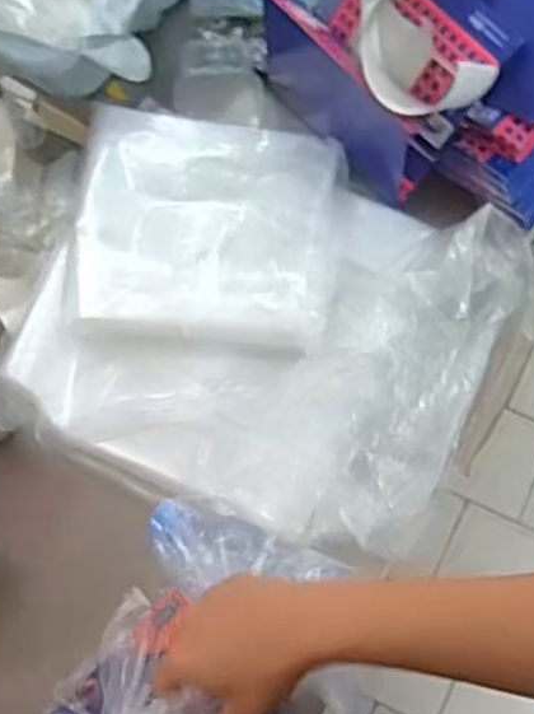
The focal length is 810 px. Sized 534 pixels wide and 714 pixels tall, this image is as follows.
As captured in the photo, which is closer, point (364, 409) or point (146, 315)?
point (364, 409)

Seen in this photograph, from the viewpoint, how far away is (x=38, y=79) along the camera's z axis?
0.742 m

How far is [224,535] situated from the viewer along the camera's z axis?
54.2 cm

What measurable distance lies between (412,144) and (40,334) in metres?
0.346

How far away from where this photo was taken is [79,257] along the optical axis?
681mm

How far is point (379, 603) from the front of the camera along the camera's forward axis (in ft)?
1.317

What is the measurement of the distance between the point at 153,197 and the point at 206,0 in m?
0.245

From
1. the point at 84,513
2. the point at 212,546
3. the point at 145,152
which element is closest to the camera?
the point at 212,546

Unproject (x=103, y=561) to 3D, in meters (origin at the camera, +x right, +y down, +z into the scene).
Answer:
(-0.130, 0.166, 0.634)

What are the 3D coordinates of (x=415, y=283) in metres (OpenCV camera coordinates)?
(0.108, -0.049, 0.594)

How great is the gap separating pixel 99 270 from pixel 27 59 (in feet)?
0.596

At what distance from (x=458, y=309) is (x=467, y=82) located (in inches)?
7.84

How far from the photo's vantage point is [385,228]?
0.725 metres

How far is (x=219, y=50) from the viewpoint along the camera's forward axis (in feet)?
2.538

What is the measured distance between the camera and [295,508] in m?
0.595

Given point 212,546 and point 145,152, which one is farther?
point 145,152

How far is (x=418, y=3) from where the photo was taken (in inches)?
27.52

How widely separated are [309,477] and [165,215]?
250 mm

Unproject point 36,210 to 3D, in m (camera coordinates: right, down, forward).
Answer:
(-0.197, -0.119, 0.734)

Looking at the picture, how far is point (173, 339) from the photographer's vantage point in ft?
2.175

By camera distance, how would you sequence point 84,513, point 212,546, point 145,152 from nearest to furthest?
point 212,546, point 84,513, point 145,152

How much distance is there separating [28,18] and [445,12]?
1.070ft

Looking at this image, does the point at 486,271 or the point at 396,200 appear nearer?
the point at 486,271
